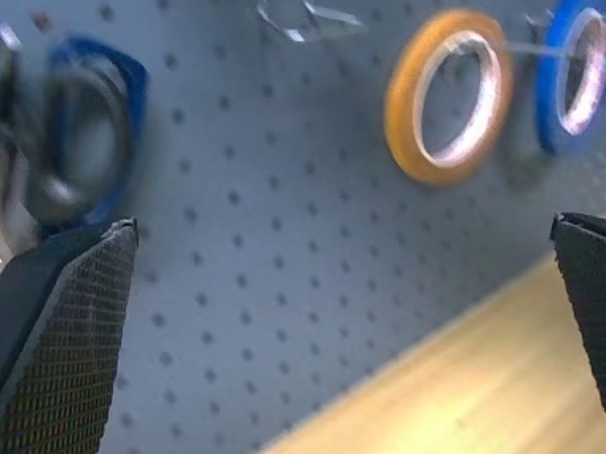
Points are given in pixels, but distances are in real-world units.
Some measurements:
How far does point column 263, row 403 sit from point column 431, row 325? 14.9 cm
Nearer to camera: point column 157, row 140, or point column 332, row 397? Point column 157, row 140
What's the camera's distance to point column 356, row 289? 38.6 cm
I want to know how far point column 263, row 403 is from the camera. 37.0 cm
Is point column 434, row 34 at less than 17 cm from the camera? Answer yes or no. No
Along the viewing direction, how far away is point column 431, row 325? 45.9 cm
how far away is point column 145, row 336 from the camera in this shot 29.6 cm
